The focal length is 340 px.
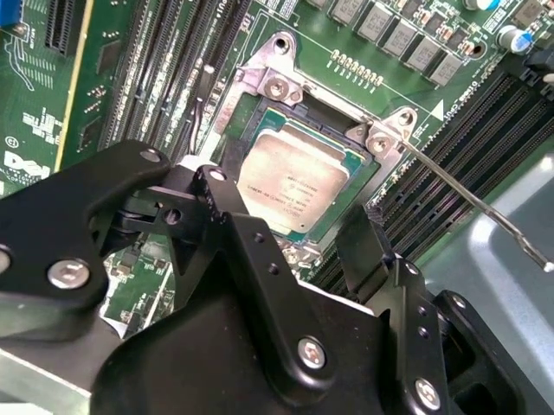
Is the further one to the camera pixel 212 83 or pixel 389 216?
pixel 389 216

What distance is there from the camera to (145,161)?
98 millimetres

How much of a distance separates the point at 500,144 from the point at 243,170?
106 mm

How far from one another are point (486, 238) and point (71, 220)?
0.545 feet

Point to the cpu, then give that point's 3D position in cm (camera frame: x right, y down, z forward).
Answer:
(295, 186), at (0.8, -0.8, 14.5)

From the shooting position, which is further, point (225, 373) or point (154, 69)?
point (154, 69)

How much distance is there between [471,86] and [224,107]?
9.4 centimetres

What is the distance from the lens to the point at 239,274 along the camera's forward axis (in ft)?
0.257

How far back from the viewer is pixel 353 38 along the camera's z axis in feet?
0.389

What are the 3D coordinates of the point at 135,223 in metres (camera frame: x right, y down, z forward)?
(-0.039, 0.005, 0.096)

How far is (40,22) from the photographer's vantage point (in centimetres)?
11.7

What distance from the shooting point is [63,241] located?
63 millimetres

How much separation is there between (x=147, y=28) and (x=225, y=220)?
76 mm

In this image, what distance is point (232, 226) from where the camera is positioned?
8.6 cm

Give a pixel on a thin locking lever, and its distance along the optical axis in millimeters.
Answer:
[467, 194], 100 millimeters

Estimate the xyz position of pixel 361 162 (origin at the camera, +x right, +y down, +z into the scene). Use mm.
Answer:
(35, -18, 141)

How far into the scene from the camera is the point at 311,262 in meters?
0.179

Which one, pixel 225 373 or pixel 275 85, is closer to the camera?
pixel 225 373

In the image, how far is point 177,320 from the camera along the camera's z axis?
0.212ft
